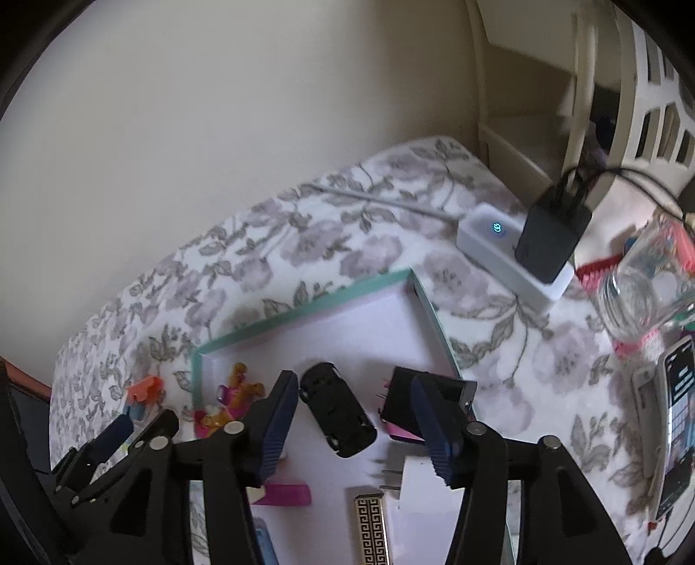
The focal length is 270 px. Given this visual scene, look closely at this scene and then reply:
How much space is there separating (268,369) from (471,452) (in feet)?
0.669

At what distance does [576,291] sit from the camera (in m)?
0.188

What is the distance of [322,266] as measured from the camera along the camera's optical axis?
277mm

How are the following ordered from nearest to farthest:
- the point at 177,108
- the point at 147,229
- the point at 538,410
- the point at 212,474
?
the point at 212,474 < the point at 538,410 < the point at 177,108 < the point at 147,229

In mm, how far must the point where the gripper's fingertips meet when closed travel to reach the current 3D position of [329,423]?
67

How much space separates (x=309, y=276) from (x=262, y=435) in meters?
0.216

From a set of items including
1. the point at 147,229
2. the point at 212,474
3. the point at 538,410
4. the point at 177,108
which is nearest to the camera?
the point at 212,474

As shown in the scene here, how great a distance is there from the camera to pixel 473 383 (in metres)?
0.143

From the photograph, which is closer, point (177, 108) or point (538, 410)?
point (538, 410)

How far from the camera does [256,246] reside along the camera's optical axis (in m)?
0.325

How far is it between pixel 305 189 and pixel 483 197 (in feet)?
0.788

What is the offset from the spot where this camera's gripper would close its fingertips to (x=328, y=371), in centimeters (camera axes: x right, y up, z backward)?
(-1.9, -1.3, -6.7)

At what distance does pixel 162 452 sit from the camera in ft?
0.189

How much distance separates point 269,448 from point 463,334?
0.586ft

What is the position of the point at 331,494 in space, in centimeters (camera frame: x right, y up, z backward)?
(-1.6, -14.7, -17.1)

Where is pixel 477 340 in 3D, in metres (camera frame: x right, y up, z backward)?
(0.102, -0.028, -0.201)

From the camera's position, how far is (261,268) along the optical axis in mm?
301

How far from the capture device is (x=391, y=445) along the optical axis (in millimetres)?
180

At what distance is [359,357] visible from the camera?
21.9cm

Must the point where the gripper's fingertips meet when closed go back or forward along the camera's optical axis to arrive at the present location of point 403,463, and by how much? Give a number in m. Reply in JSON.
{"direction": "forward", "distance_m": 0.041}

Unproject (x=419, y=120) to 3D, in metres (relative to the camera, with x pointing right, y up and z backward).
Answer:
(0.105, 0.288, -0.333)

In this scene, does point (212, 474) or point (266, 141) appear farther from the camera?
point (266, 141)

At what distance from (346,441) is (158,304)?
0.361 m

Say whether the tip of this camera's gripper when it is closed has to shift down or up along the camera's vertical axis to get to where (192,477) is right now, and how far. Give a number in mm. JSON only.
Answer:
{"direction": "down", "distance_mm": 18}

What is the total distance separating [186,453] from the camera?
0.064 m

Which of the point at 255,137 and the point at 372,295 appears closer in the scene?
the point at 372,295

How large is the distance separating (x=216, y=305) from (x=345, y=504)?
0.846ft
